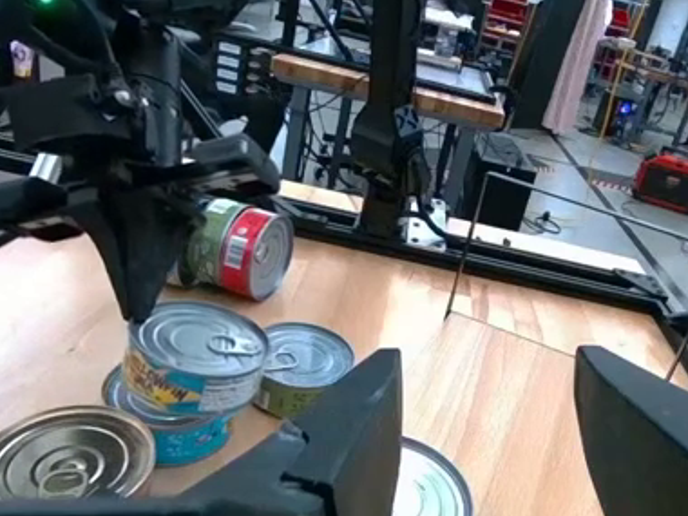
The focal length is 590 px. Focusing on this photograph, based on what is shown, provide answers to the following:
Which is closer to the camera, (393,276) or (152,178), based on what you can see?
(152,178)

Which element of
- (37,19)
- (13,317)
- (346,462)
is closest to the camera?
(346,462)

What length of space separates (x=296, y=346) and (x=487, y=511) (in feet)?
0.680

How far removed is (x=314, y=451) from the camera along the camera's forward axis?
6.8 centimetres

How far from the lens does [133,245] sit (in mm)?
385

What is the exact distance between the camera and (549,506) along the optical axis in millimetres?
399

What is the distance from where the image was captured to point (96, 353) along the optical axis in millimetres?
510

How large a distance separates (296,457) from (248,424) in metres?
0.411

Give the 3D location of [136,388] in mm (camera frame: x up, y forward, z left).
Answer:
(-82, 385, 128)

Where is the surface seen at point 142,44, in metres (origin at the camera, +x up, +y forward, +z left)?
(0.137, 0.405, 0.128)

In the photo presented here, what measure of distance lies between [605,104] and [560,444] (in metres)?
5.037

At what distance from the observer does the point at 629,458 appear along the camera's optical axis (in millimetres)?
78

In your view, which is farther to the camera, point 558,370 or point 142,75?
point 558,370

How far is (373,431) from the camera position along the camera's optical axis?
8.3cm

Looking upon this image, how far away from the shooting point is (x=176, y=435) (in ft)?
1.262

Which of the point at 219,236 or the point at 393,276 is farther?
the point at 393,276

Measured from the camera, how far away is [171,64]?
0.413 metres

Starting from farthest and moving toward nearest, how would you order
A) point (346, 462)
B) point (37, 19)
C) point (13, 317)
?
point (13, 317)
point (37, 19)
point (346, 462)

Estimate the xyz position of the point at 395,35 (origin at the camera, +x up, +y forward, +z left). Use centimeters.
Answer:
(22.5, 60.4, -5.4)

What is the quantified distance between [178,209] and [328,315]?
0.257 m

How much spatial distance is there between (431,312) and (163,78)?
37.3 cm

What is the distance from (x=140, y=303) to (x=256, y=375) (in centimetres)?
8.5

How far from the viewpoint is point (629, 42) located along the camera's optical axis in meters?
4.665
